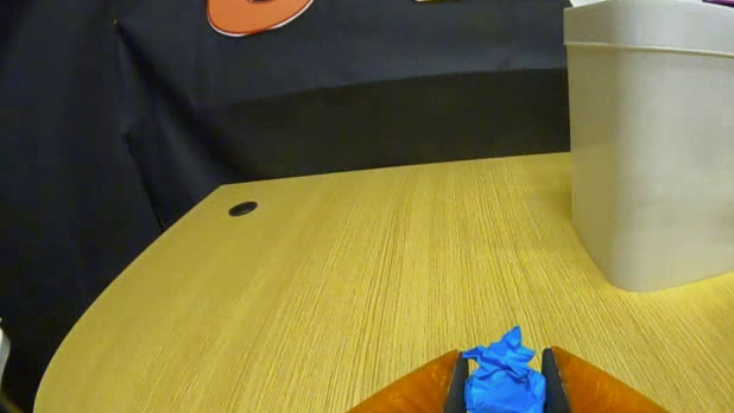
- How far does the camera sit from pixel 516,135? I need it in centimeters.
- about 61.9 centimeters
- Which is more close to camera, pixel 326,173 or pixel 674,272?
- pixel 674,272
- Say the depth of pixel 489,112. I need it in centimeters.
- about 61.1 centimeters
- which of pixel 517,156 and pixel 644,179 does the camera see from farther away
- pixel 517,156
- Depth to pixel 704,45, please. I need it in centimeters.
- about 14.7 centimeters
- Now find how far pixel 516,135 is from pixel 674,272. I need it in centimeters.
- about 43.9 centimeters
